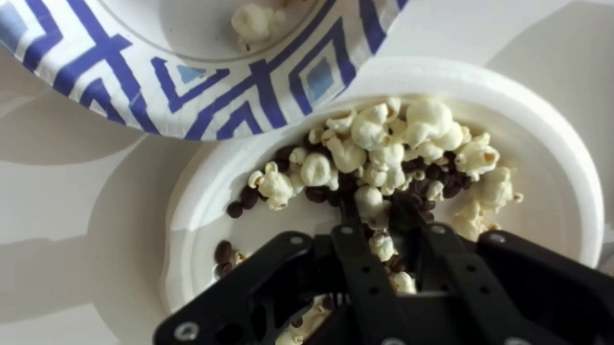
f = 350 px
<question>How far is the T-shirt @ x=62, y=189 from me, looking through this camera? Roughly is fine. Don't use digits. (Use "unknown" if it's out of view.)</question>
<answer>unknown</answer>
